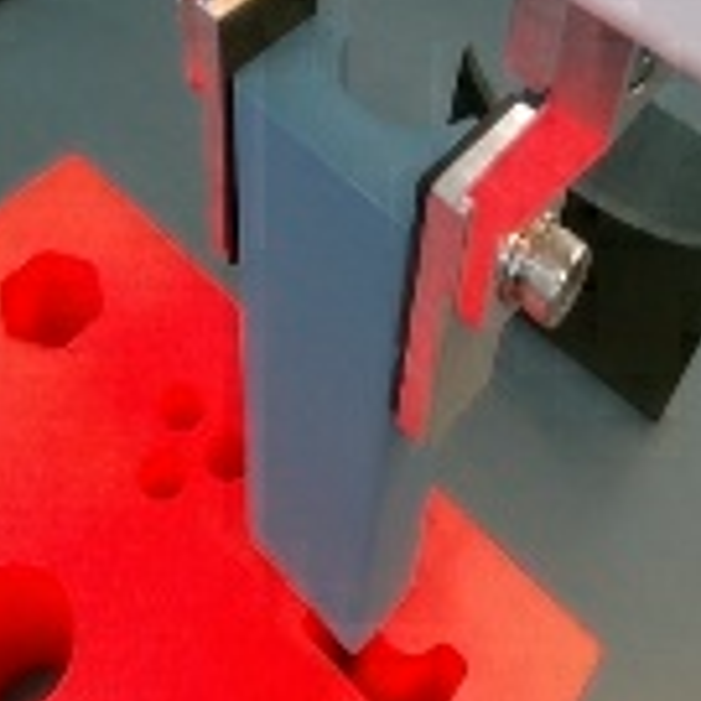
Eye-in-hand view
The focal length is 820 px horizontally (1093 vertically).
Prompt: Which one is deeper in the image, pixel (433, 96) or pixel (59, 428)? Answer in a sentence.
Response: Of pixel (59, 428) and pixel (433, 96), the more remote from the camera is pixel (433, 96).

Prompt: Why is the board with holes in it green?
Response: It isn't green; it's red.

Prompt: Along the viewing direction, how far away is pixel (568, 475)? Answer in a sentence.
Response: The distance from the camera to pixel (568, 475) is 0.32 m.

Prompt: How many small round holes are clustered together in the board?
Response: Three small holes.

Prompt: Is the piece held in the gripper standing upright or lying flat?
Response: It is being held upright.

